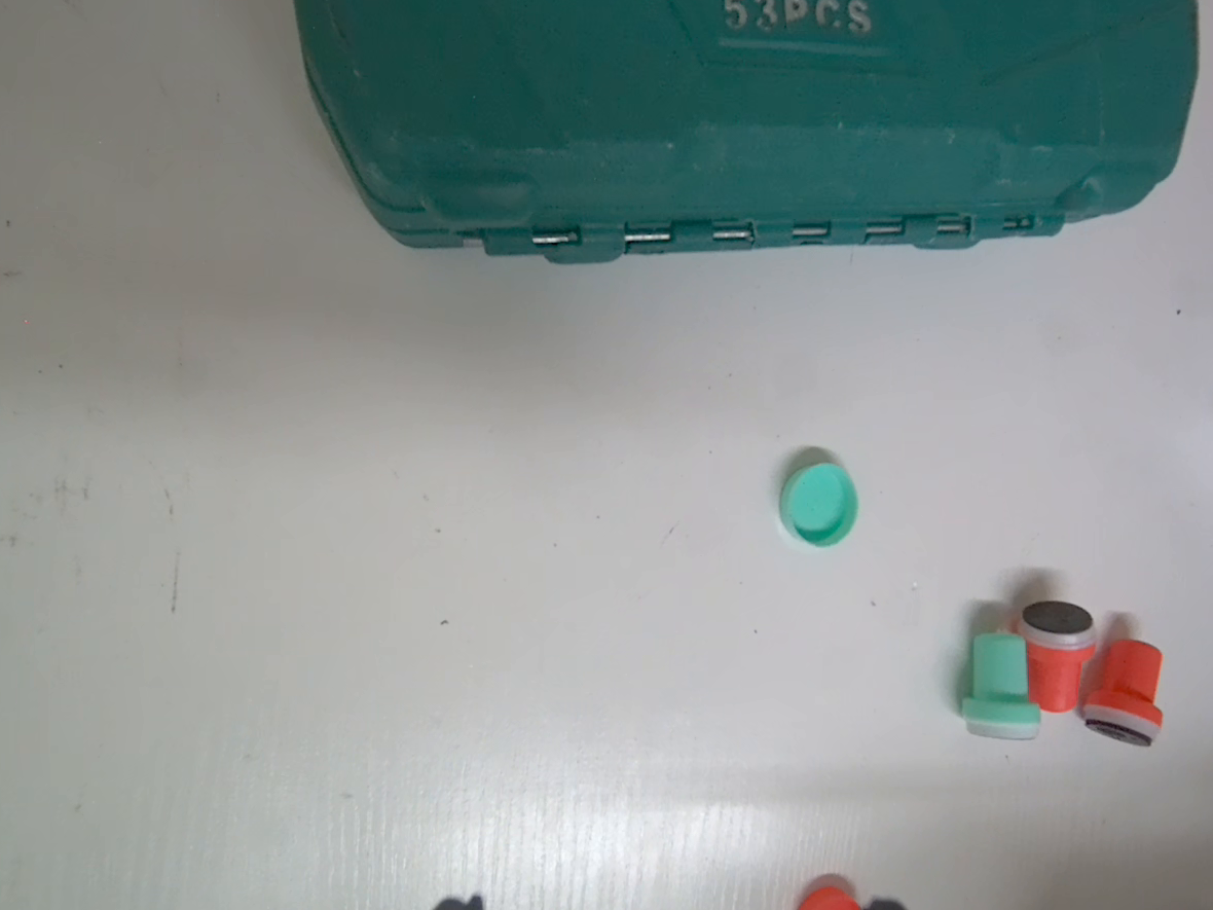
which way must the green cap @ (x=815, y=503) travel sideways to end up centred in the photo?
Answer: left
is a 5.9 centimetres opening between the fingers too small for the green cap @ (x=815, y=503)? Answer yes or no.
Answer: no
